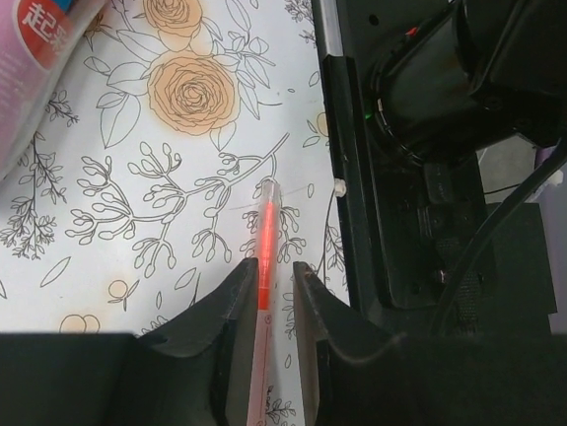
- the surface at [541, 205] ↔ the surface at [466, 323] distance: 0.093 m
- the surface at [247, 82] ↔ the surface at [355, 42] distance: 0.063 m
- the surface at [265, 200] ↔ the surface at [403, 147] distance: 0.074 m
